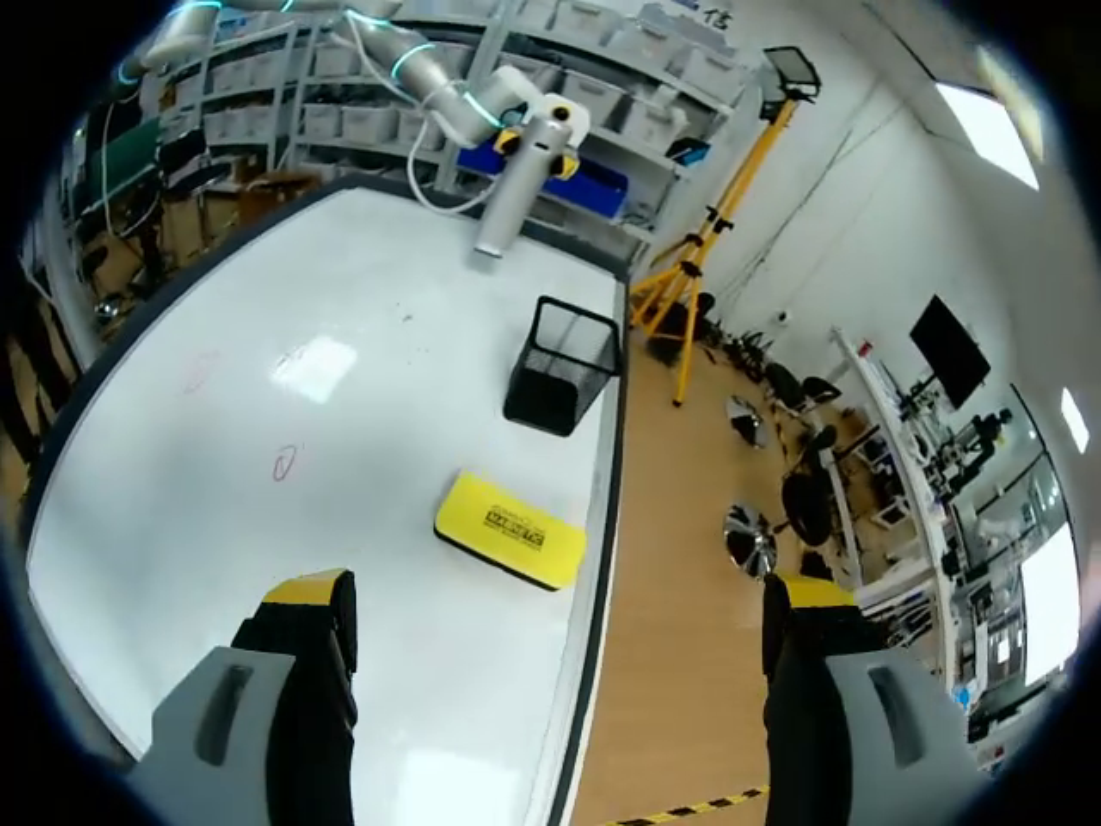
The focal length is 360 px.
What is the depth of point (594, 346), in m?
0.342
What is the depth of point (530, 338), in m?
0.277
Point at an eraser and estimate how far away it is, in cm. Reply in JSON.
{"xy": [511, 532], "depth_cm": 25.0}
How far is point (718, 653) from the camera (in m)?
1.061
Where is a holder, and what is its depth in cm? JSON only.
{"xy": [563, 365], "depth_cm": 28.6}
